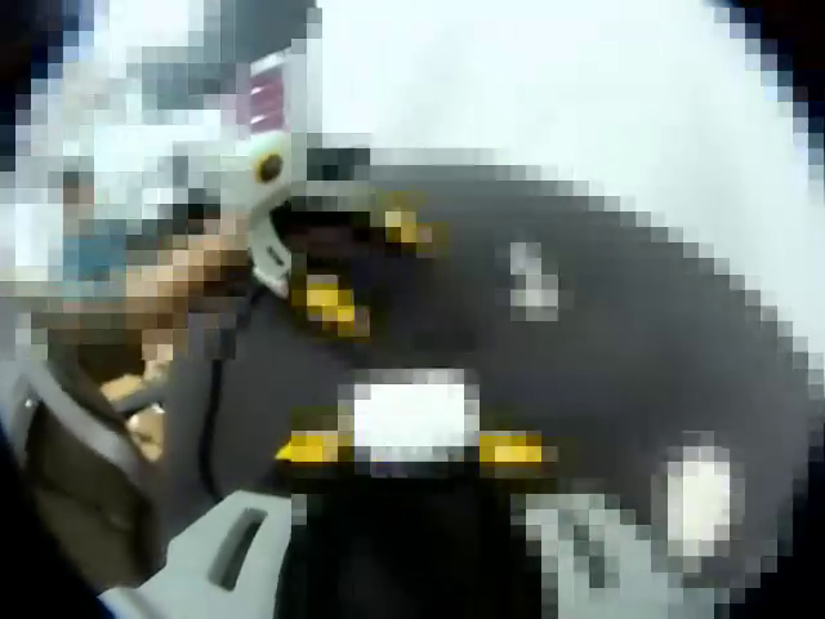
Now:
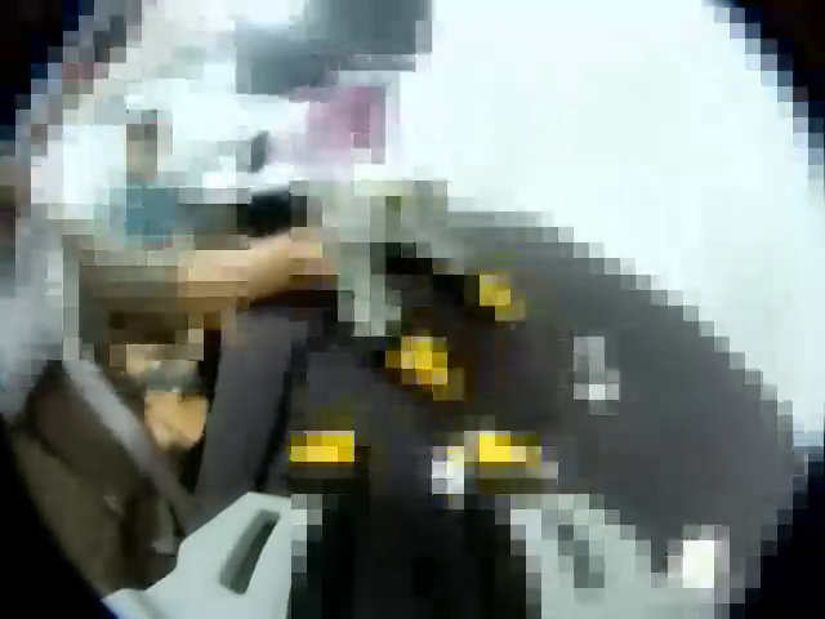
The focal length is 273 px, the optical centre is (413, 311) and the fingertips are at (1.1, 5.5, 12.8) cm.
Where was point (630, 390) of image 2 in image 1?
[572, 293]
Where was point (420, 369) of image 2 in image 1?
[326, 306]
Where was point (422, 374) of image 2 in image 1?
[327, 312]
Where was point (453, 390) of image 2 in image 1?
[360, 326]
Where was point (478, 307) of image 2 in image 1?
[391, 245]
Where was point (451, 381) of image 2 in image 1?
[358, 317]
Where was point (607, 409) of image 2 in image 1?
[547, 315]
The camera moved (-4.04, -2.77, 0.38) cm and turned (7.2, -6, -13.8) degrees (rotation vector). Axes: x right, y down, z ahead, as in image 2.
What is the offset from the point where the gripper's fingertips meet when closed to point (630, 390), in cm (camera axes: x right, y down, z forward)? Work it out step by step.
Same point in image 1: (572, 293)
Lens distortion: too large to triangulate
Depth by eye ~ 18.7 cm
Right of the camera ~ 20.3 cm
Down from the camera ~ 7.4 cm
From the fingertips = (right, down, depth) - fingertips = (20.3, 7.4, 18.7) - (1.1, 5.5, 12.8) = (19.2, 1.9, 5.9) cm
Between the fingers? no
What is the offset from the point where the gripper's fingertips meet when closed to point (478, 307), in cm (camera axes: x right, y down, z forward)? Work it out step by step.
Same point in image 1: (391, 245)
Lens distortion: small
Without the rotation = (391, 245) rotated by (-7.2, 6, 13.8) degrees = (432, 280)
Disparity in x = 432 - 478 = -46 px
Pixels from centre = 432 - 413 = 19 px
Depth = (focal length * move right - pixels from centre * move ahead) / disparity = (273 * (-4.04) - 19 * 0.38) / (-46) = (-1102.92 - 7.22) / (-46) = -1110.14 / (-46) = 24.1 cm
Right of the camera ~ 5.9 cm
Down from the camera ~ -0.3 cm
From the fingertips = (right, down, depth) - fingertips = (5.9, -0.3, 24.1) - (1.1, 5.5, 12.8) = (4.8, -5.8, 11.3) cm
Between the fingers? no
